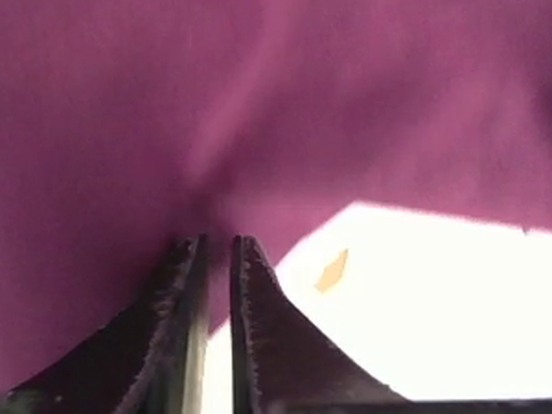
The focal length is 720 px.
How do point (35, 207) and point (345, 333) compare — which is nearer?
point (35, 207)

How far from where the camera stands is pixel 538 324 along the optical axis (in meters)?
0.256

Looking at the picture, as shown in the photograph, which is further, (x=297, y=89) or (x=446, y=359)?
(x=446, y=359)

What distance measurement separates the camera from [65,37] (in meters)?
0.123

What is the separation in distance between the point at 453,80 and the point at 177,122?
0.075 metres

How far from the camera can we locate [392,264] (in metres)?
0.203

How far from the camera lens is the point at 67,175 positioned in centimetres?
13.2

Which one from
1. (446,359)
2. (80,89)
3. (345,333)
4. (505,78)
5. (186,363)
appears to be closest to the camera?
(186,363)

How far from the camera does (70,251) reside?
5.50 inches

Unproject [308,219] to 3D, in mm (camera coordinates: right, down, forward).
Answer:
(8, 3, 173)

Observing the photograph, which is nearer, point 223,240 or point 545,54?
point 223,240

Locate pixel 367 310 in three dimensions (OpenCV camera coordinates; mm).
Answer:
(26, 29, 210)

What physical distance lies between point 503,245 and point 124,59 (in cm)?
13.8

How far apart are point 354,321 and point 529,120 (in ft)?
0.245

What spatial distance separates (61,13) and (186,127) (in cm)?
3.3

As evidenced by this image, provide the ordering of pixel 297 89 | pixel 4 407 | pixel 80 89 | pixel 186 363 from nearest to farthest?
pixel 4 407
pixel 186 363
pixel 80 89
pixel 297 89

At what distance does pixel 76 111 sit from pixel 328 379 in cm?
7.3

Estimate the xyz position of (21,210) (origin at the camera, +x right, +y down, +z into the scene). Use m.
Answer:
(-0.047, 0.001, 0.131)

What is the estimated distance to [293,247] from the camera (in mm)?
181

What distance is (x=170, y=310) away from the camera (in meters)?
0.103

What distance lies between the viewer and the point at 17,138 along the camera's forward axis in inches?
4.95

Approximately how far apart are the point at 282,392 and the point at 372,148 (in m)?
0.104

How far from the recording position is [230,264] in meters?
0.126
